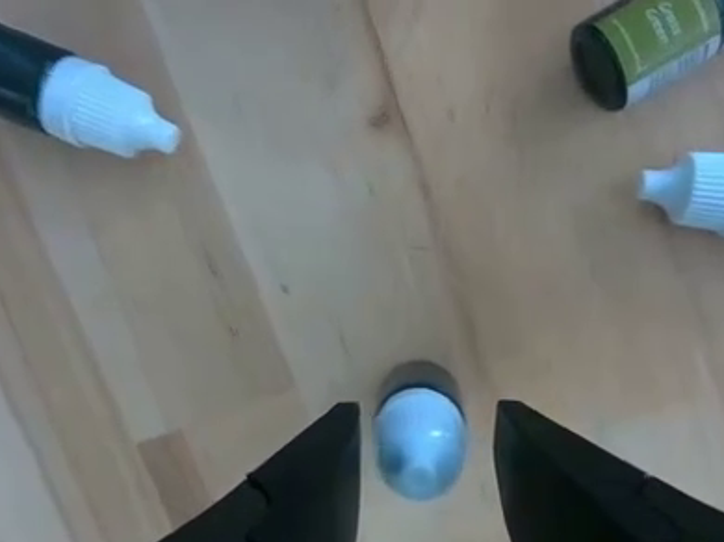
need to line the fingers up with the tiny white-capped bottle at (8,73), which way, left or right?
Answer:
Left.
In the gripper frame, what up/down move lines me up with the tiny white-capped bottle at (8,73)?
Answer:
Up 2.5 inches.
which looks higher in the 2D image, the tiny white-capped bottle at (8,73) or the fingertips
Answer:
The tiny white-capped bottle at (8,73).
